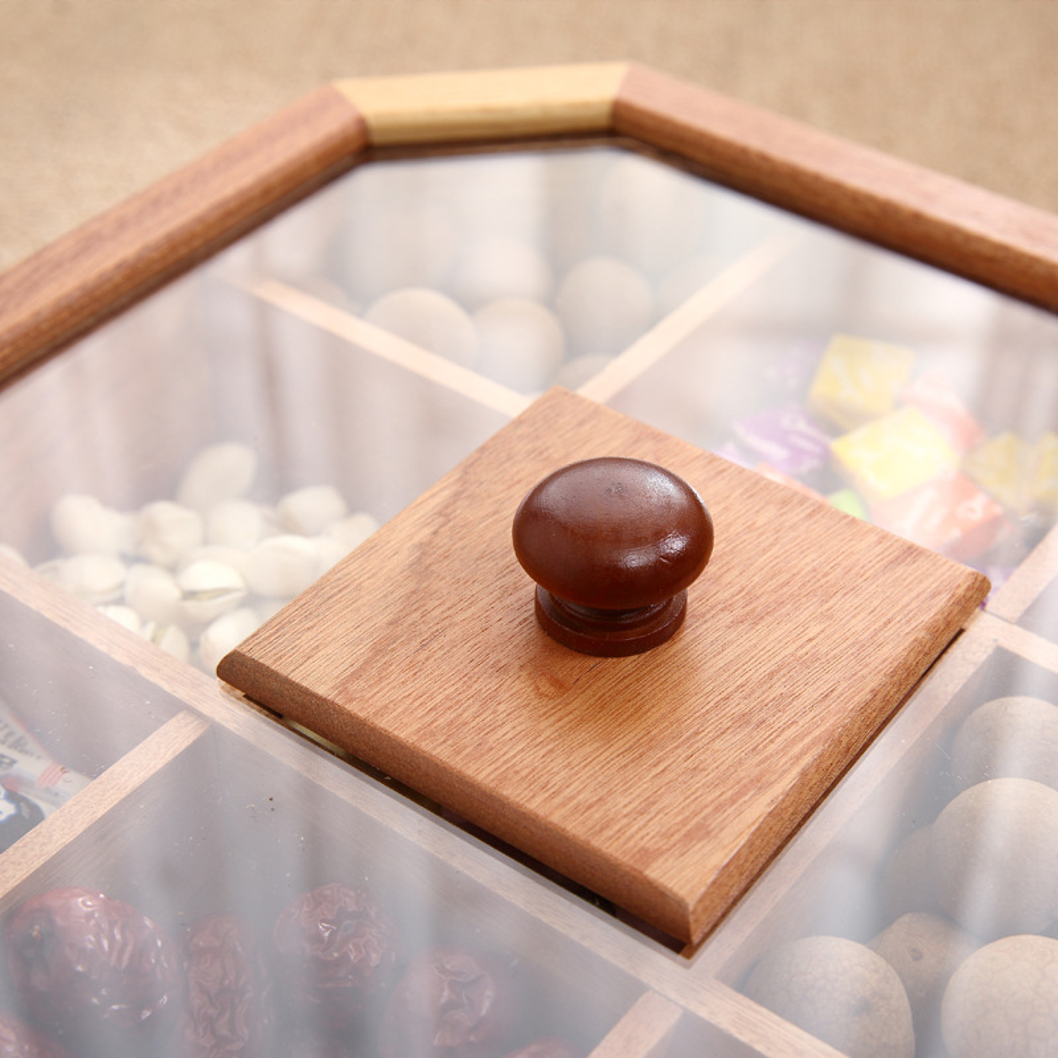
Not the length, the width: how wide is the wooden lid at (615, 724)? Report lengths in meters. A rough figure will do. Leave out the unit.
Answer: 0.08
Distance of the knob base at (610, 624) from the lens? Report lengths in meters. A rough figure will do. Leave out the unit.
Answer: 0.35
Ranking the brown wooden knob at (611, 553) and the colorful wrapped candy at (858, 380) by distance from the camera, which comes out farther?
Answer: colorful wrapped candy
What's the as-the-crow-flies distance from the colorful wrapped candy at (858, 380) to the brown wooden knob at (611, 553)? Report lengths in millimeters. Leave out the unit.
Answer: 135
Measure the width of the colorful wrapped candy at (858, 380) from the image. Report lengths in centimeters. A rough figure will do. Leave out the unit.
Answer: 2
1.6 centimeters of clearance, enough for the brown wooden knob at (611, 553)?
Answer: nope
